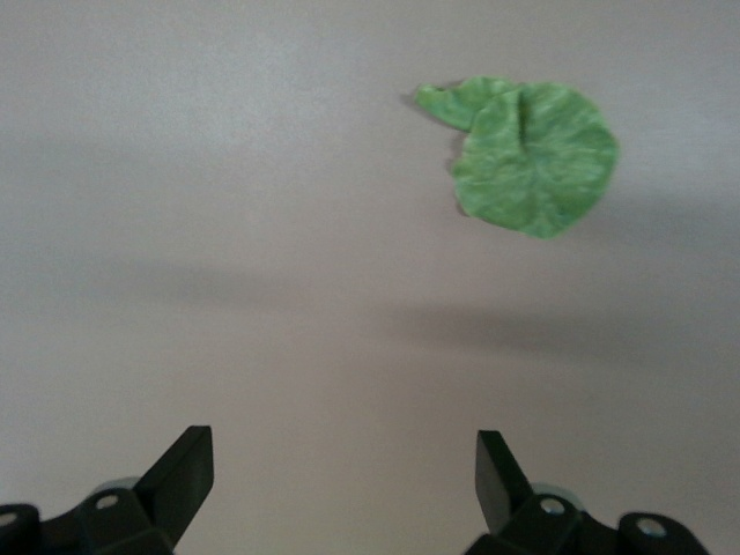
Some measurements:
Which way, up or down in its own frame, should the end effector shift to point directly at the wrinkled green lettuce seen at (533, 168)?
It's up in the gripper's frame.
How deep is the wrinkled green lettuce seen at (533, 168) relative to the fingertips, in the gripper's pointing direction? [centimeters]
Estimated 17 cm.
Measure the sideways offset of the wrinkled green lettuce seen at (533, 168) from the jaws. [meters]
That's 0.12 m right.
